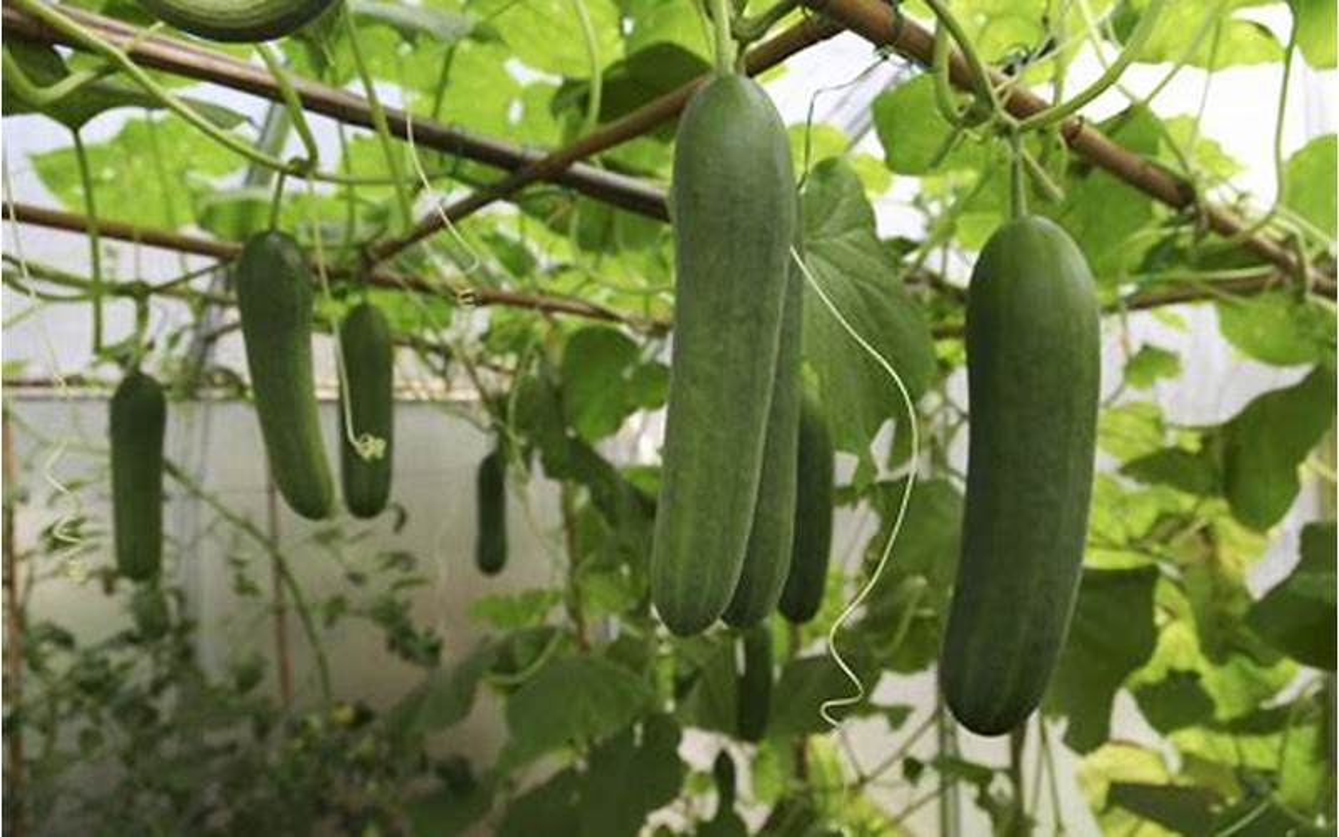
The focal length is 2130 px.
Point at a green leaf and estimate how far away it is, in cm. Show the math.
Pixel: (861, 307)
Edge pixels: (831, 159), (867, 461)
Apparent size = √((867 − 831)² + (461 − 159)²) = 304 px
Real size ≈ 13.9 cm
Distance from the camera = focal length × real size ÷ apparent size = 2130 × 13.9 ÷ 304 = 97.4 cm
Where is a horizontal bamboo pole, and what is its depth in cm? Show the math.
Pixel: (610, 134)
Edge pixels: (372, 255), (834, 24)
Apparent size = √((834 − 372)² + (255 − 24)²) = 517 px
Real size ≈ 25.3 cm
Distance from the camera = focal length × real size ÷ apparent size = 2130 × 25.3 ÷ 517 = 104.2 cm
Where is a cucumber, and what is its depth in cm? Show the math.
Pixel: (722, 342)
Edge pixels: (692, 633), (742, 81)
Apparent size = √((742 − 692)² + (633 − 81)²) = 554 px
Real size ≈ 18.8 cm
Distance from the camera = focal length × real size ÷ apparent size = 2130 × 18.8 ÷ 554 = 72.3 cm
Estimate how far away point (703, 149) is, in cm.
73.0
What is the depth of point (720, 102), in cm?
73.5
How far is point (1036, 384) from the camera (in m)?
0.796
